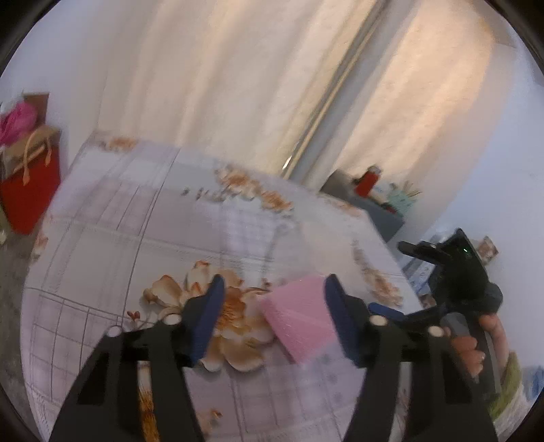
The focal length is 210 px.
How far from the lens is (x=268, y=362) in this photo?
0.530 ft

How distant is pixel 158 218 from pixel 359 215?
1.547 ft

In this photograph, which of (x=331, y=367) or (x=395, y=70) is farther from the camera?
(x=395, y=70)

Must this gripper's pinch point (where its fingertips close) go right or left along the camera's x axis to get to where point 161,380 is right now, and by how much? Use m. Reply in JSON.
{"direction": "left", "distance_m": 0.034}

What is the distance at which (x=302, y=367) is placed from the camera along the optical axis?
0.169 metres

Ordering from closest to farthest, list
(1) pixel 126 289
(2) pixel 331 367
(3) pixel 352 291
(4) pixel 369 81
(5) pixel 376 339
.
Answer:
(5) pixel 376 339 → (1) pixel 126 289 → (2) pixel 331 367 → (3) pixel 352 291 → (4) pixel 369 81

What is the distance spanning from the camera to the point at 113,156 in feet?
0.851

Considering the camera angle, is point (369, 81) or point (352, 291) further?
point (369, 81)

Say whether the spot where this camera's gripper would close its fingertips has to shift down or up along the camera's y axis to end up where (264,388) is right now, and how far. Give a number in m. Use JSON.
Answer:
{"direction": "down", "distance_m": 0.102}

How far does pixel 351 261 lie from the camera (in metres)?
0.344

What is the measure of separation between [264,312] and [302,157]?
0.900 m

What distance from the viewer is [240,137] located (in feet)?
2.804

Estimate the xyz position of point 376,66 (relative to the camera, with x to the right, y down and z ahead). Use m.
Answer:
(0.463, -0.722, 0.628)

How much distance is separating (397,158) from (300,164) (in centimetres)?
67.8

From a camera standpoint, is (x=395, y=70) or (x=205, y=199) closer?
(x=205, y=199)

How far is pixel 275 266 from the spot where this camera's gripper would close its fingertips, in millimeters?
130

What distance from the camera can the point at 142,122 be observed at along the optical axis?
683 mm

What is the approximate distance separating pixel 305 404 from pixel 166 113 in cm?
97.6

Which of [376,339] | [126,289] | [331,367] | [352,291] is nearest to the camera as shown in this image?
[376,339]

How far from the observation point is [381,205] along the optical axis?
1.028 meters

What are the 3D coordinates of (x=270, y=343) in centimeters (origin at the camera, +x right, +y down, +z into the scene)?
(-0.2, 10.9, 17.7)

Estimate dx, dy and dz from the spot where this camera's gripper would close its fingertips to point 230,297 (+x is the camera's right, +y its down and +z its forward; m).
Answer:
(-0.041, 0.034, 0.067)

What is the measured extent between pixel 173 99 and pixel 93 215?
734 mm

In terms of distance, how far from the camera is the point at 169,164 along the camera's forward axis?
12.38 inches

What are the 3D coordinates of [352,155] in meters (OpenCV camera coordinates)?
(0.448, -0.409, 1.048)

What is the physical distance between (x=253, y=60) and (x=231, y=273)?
2.659 feet

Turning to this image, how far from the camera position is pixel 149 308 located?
0.148m
